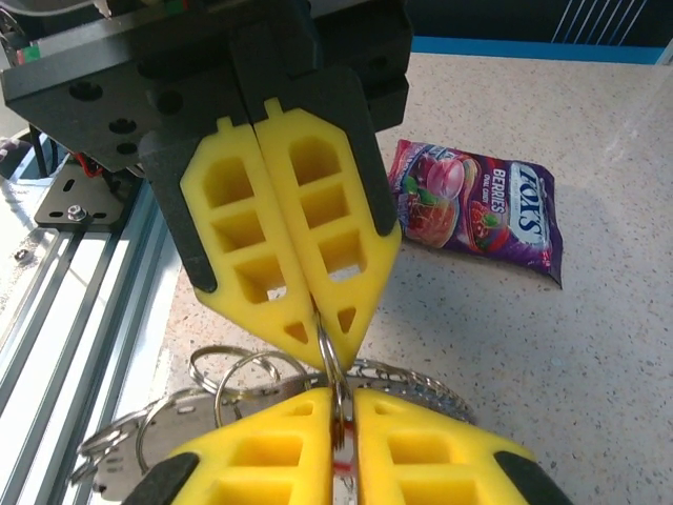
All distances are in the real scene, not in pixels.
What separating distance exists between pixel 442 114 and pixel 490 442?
47.0 centimetres

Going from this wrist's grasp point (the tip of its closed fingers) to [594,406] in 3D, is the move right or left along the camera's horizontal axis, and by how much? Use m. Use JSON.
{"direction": "right", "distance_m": 0.172}

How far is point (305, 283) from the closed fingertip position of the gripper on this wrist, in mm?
30

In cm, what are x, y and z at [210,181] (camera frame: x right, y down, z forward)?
(-2.9, -1.7, 9.5)

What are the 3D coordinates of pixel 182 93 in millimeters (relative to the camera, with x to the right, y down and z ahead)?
(-36, -38, 96)

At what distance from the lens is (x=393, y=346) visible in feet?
0.97

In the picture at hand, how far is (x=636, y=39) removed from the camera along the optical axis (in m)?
0.64

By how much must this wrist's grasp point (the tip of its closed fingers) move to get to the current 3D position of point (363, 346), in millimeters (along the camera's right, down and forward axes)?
(17, 29, 201)

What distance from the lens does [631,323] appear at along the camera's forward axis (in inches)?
12.55

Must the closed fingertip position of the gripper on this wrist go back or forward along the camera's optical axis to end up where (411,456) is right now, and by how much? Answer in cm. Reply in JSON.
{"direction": "back", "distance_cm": 2.0}

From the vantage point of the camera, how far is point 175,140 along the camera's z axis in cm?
9.4

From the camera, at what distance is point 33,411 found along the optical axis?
252 mm

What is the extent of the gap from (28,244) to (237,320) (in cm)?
32.0

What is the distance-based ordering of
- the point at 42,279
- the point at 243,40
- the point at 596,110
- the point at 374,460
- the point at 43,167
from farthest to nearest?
the point at 596,110
the point at 43,167
the point at 42,279
the point at 243,40
the point at 374,460

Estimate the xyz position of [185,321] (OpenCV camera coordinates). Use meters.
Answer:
(-0.110, 0.047, 0.296)

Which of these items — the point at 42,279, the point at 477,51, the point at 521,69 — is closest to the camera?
the point at 42,279

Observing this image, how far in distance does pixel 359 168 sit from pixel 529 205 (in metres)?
0.30

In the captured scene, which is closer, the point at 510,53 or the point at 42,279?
the point at 42,279

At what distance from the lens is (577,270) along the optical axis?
1.143ft

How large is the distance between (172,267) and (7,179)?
0.627ft

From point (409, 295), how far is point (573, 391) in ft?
0.43

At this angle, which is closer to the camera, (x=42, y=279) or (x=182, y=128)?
(x=182, y=128)

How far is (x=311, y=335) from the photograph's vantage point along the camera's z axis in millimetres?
100

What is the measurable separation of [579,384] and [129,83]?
0.32 metres

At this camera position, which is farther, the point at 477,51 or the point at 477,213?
the point at 477,51

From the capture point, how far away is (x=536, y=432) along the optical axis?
0.26m

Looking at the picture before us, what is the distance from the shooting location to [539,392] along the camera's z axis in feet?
0.92
